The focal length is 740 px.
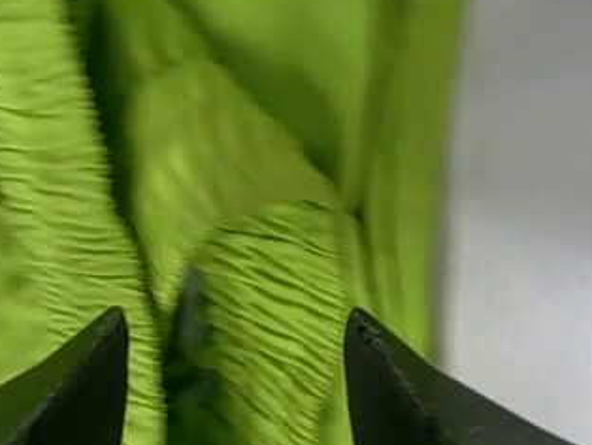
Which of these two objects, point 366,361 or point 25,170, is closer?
point 366,361

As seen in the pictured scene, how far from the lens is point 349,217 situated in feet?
0.583

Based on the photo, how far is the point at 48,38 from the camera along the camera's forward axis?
175mm

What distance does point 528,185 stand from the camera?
0.167 m

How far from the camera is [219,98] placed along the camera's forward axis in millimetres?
179

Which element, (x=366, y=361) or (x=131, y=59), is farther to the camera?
(x=131, y=59)

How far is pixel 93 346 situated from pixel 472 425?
2.42 inches

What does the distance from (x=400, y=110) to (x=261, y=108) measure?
1.33 inches

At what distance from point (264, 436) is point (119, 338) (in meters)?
0.086

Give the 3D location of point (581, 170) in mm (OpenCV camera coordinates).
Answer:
(59, -10, 160)

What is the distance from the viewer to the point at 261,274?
0.193 m

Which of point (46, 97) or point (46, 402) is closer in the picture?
point (46, 402)

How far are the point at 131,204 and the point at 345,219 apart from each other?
0.055 meters

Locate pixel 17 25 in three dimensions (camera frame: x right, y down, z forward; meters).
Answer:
(-0.067, -0.047, 0.176)

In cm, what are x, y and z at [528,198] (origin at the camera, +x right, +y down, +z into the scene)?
(5.0, -0.5, 16.8)

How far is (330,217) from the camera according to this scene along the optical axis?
178 mm

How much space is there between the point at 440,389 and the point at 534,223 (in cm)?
8.3

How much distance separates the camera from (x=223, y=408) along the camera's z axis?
212mm

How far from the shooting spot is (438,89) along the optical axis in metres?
0.167

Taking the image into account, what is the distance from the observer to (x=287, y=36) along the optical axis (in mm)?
180

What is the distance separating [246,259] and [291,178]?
29 millimetres
